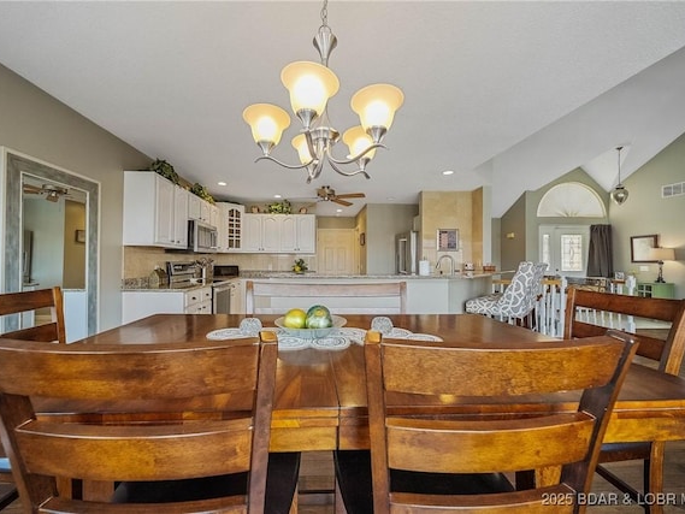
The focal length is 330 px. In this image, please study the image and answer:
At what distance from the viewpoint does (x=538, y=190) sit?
8.21 m

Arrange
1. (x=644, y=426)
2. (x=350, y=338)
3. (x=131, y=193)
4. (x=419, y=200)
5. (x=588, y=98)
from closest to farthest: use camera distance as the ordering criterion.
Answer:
(x=644, y=426), (x=350, y=338), (x=588, y=98), (x=131, y=193), (x=419, y=200)

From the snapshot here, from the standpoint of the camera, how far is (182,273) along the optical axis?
14.2 feet

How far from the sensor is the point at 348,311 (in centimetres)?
258

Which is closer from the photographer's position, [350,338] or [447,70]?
[350,338]

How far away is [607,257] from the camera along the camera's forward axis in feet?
26.5

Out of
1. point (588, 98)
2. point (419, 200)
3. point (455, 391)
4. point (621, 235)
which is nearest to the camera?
point (455, 391)

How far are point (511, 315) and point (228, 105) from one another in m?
3.38

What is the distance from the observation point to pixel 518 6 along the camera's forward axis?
61.1 inches

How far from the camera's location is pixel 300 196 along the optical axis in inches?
239

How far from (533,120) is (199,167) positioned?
367cm

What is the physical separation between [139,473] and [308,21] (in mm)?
1868

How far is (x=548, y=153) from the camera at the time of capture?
19.9 ft

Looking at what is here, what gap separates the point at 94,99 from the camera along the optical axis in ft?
7.51

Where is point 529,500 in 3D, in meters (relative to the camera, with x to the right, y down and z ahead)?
(0.34, 0.44, 0.61)

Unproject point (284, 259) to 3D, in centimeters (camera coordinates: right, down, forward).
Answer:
(-126, 5, 696)

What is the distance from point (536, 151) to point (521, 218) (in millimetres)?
2647

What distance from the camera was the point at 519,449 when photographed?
0.58m

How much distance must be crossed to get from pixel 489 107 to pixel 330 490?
2.75 meters

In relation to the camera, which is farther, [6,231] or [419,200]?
[419,200]

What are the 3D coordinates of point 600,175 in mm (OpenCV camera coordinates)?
(6178, -1977, 8166)

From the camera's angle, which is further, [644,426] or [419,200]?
[419,200]

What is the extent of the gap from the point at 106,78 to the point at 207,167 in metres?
2.07
